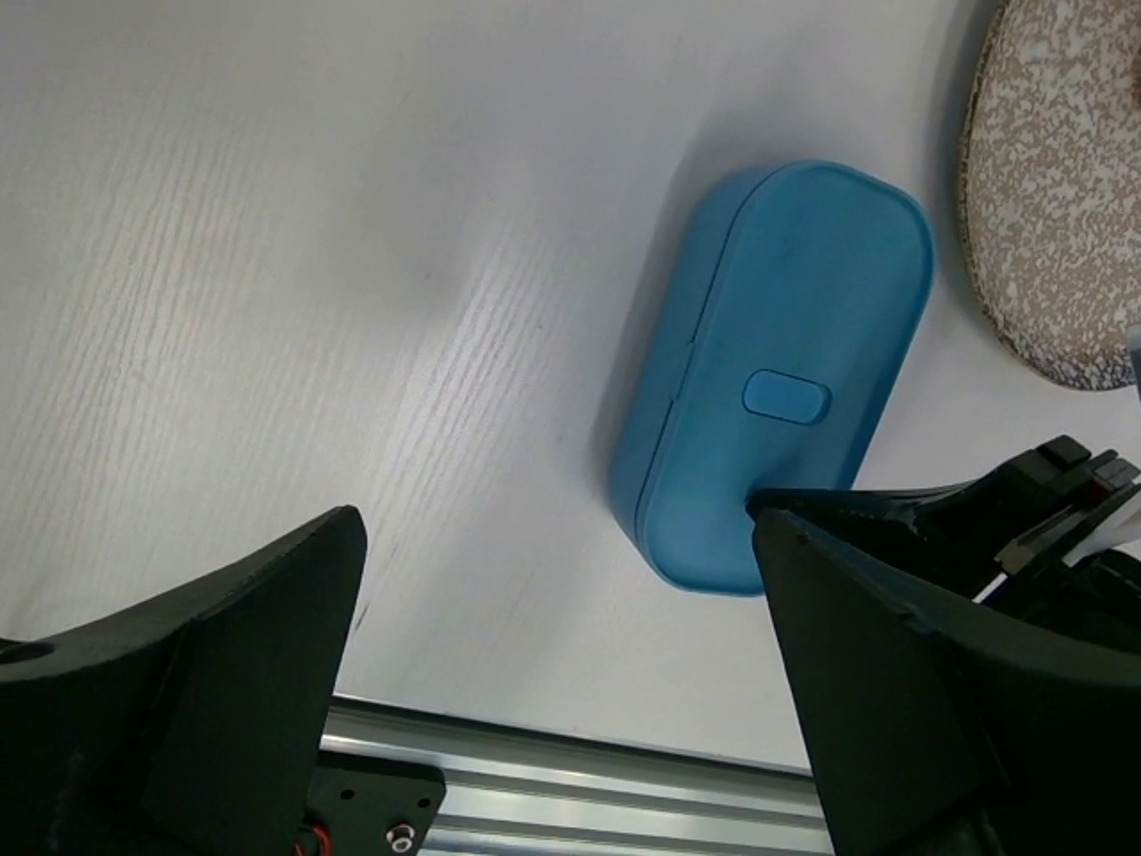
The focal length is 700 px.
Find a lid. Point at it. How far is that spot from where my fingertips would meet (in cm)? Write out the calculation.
Where the fingertips would meet: pixel (564, 524), depth ≈ 14.9 cm
Lid: pixel (822, 280), depth ≈ 28.3 cm
Ahead = object depth - fingertip depth = 28.3 - 14.9 = 13.4 cm
Right of the fingertips ≈ 10.4 cm
Down from the fingertips ≈ -8.2 cm
Total distance = √(ahead² + right² + down²) = √(13.4² + 10.4² + (-8.2)²) = 18.8 cm
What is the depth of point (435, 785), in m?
0.36
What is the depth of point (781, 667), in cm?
41.9
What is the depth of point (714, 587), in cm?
31.2
